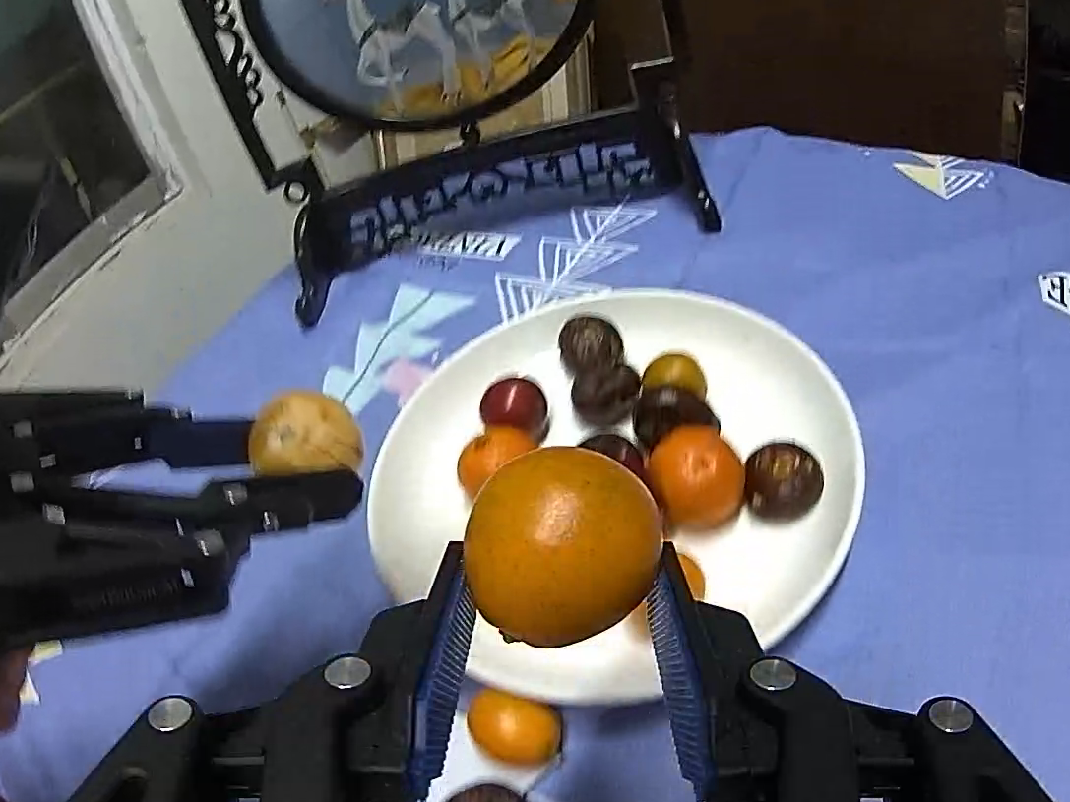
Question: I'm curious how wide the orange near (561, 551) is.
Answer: Around 3.6 centimetres

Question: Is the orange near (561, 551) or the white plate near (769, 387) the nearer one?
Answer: The orange

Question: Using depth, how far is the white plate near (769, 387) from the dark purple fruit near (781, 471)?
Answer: Around 7.1 centimetres

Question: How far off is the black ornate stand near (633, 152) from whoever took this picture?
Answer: Around 51.4 centimetres

